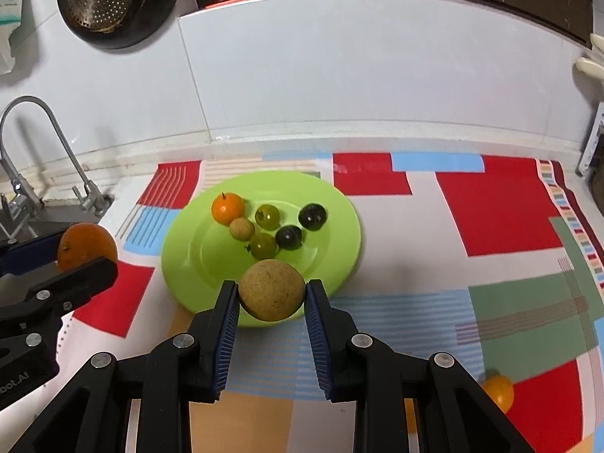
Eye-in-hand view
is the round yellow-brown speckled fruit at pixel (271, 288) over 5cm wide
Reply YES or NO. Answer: NO
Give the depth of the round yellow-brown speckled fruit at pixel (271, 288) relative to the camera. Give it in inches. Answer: I'd say 4.2in.
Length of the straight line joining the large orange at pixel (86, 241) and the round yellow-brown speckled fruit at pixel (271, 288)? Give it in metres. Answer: Close to 0.103m.
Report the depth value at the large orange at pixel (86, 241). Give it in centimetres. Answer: I'd say 12.7cm.
